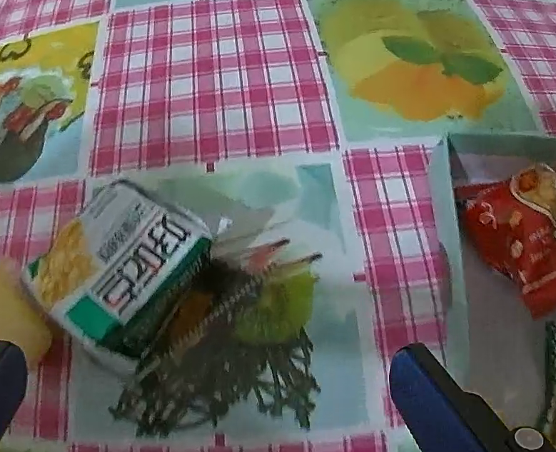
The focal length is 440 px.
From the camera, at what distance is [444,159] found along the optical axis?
0.168m

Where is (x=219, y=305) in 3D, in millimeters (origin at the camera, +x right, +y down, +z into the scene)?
(-23, 32, 174)

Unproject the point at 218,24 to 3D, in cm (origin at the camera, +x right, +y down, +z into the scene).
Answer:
(-3.2, -12.0, 24.2)

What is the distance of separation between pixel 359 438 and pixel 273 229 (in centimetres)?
9.3

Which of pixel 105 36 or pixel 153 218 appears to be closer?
pixel 153 218

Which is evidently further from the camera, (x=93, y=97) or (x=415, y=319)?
(x=93, y=97)

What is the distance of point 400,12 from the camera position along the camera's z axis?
0.245m

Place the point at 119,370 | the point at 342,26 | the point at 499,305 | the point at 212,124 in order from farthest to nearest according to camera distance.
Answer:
the point at 342,26 → the point at 212,124 → the point at 499,305 → the point at 119,370

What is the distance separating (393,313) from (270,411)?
0.062 m

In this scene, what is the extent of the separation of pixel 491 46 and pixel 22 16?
0.319 meters

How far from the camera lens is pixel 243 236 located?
0.187 m

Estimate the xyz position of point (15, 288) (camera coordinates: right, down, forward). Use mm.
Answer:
(-102, 25, 150)

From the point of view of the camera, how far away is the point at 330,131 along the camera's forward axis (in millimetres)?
208

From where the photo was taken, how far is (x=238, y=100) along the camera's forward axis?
0.216 metres

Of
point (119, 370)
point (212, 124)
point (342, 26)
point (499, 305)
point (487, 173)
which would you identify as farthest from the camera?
point (342, 26)

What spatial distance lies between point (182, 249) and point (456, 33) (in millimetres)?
210

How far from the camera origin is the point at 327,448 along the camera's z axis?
147mm

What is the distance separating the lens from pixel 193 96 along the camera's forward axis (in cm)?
21.8

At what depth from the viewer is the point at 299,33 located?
236 millimetres

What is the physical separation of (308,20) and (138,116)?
0.116 meters

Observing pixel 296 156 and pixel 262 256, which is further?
pixel 296 156

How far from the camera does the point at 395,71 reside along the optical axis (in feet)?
0.733

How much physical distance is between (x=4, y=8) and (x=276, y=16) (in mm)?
209
